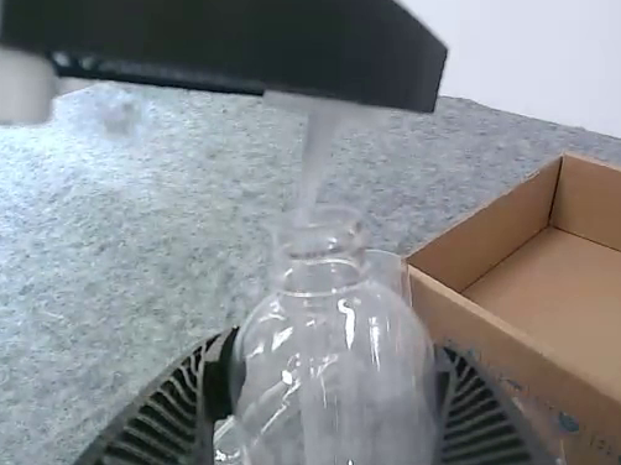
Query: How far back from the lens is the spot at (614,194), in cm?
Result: It's about 34.5 cm away.
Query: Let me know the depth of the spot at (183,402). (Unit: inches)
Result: Its depth is about 4.1 in.
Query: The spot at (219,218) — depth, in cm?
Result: Close to 45.5 cm.
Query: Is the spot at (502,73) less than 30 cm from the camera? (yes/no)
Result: No.
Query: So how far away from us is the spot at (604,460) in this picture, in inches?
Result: The camera is 8.5 in from the spot at (604,460).
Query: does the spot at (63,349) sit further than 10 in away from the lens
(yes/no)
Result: Yes.
